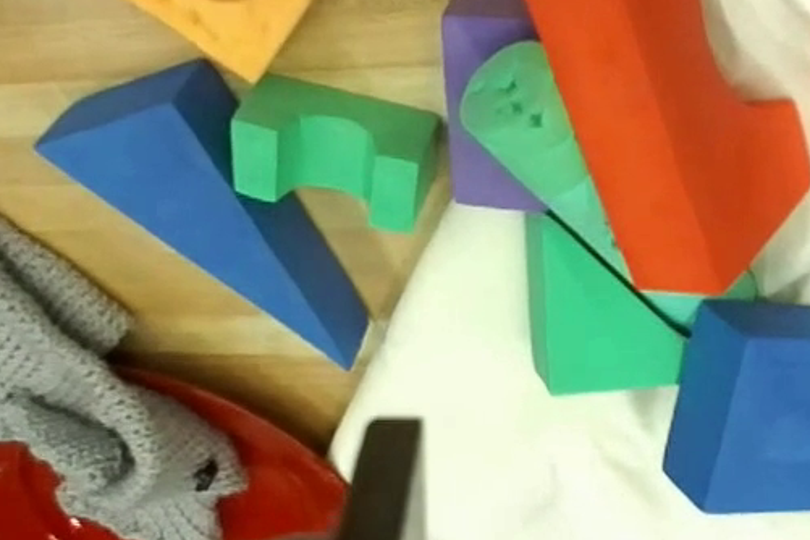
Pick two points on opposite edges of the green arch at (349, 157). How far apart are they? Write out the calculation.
Physical size ≈ 8.2 cm
Edges: (230, 127), (432, 178)
Size in the image = √((432 − 230)² + (178 − 127)²) = 208 px
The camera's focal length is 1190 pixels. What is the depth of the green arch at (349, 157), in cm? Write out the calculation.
Depth = focal length × physical size ÷ size in the image = 1190 × 8.2 ÷ 208 = 46.9 cm
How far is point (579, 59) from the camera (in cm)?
36.6
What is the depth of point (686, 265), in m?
0.397
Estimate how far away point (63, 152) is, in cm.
49.8
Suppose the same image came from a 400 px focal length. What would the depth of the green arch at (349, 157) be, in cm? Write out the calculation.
Depth = focal length × physical size ÷ size in the image = 400 × 8.2 ÷ 208 = 15.8 cm
